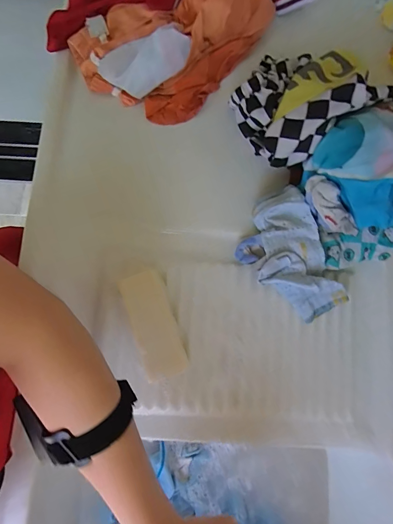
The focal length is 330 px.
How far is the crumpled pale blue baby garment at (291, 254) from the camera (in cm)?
40.0
